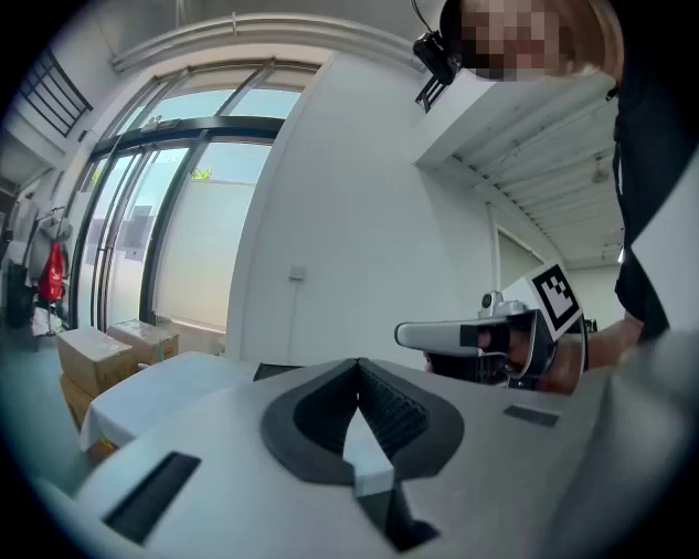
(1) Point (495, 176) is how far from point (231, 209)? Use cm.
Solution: 275.6 cm
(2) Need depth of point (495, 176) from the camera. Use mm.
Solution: 1349 mm
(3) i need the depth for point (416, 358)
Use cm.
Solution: 114.6 cm
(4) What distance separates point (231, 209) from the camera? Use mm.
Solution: 1204 mm
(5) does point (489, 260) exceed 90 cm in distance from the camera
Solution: yes
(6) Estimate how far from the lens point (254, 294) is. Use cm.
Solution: 90.7 cm
